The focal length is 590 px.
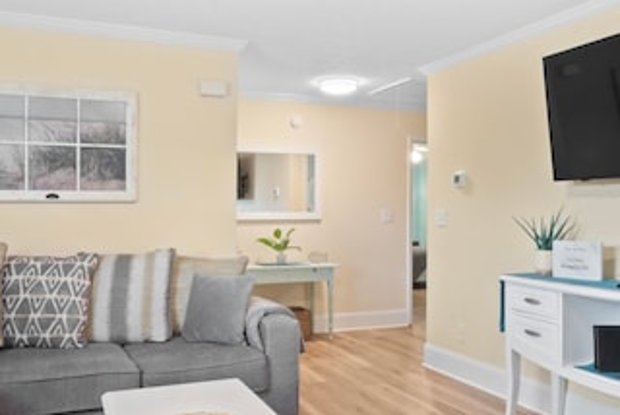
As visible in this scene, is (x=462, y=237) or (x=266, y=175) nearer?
(x=462, y=237)

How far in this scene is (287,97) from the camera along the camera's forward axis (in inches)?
225

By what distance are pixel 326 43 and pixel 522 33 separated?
48.5 inches

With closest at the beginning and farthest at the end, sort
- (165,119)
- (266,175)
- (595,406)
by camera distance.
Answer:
1. (595,406)
2. (165,119)
3. (266,175)

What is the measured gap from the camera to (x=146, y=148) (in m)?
3.79

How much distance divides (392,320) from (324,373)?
1.93 meters

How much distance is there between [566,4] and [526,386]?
2.22m

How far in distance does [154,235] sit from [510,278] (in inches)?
86.4

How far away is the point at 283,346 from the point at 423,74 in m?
2.72

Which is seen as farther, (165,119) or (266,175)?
(266,175)

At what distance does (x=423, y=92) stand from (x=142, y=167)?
116 inches

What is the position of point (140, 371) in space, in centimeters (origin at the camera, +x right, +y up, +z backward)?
(-80, -77, -270)

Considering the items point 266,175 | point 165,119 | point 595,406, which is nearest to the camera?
point 595,406

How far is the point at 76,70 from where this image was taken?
3637 millimetres

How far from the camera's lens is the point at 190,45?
391 centimetres

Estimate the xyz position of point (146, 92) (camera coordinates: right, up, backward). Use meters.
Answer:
(-1.05, 0.73, -3.81)

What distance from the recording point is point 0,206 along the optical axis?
11.3 feet

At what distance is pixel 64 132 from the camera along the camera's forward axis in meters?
3.60

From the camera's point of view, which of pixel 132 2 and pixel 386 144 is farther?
pixel 386 144

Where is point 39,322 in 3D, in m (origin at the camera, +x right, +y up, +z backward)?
(-1.39, -0.59, -2.96)

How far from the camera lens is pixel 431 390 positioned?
392 cm

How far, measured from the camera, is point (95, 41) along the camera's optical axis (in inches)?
145

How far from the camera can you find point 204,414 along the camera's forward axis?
1941 mm
